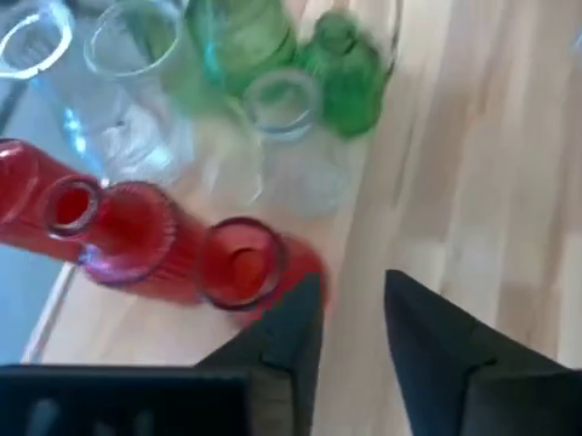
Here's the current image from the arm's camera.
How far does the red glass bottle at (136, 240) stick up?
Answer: 17.0 centimetres
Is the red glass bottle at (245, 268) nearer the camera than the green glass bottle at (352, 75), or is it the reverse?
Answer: The red glass bottle
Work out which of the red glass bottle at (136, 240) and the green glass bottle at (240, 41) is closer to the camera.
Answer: The red glass bottle
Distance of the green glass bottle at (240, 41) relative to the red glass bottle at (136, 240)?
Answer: 14.7 centimetres
